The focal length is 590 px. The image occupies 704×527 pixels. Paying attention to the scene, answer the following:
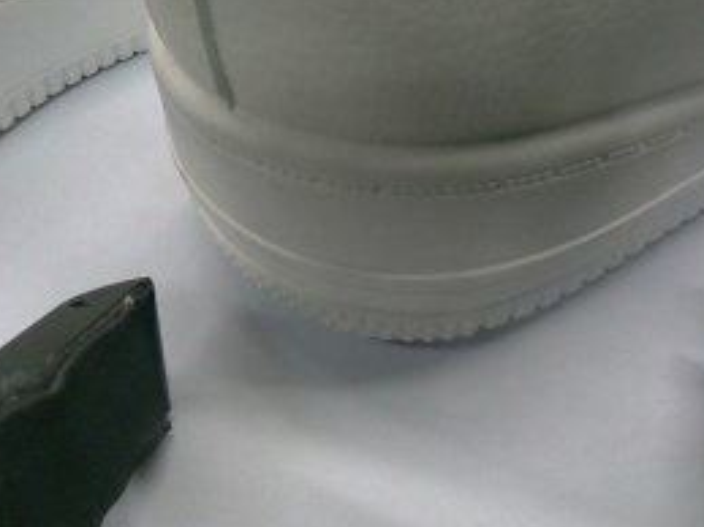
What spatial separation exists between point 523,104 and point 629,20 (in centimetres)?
1.5

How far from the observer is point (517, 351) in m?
0.12

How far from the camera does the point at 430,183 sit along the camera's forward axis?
0.08 m

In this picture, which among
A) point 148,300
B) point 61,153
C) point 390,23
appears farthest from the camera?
point 61,153

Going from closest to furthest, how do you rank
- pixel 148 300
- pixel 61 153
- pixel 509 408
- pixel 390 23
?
pixel 390 23, pixel 148 300, pixel 509 408, pixel 61 153

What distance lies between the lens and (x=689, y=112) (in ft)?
0.29

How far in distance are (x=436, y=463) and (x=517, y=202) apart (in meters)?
0.05

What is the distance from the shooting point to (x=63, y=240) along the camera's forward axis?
149 mm

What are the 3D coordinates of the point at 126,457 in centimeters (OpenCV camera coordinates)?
(-3.0, 2.6, 8.3)

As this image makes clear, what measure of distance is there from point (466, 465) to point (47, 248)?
11.0 centimetres

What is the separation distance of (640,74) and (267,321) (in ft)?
0.28

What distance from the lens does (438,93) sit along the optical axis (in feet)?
0.23

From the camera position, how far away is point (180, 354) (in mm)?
127

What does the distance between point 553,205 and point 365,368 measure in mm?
52

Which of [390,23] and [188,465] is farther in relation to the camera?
[188,465]

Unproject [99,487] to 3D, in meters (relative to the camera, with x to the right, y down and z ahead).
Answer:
(-0.031, 0.028, 0.076)

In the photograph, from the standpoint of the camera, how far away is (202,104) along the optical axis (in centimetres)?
8.2

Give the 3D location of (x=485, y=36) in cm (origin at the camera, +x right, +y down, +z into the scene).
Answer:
(1.5, -2.5, 6.4)

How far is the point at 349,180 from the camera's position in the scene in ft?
0.27

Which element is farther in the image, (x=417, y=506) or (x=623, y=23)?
(x=417, y=506)

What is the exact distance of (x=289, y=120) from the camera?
3.02 inches

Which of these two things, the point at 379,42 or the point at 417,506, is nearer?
the point at 379,42

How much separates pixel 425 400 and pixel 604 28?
0.07 metres
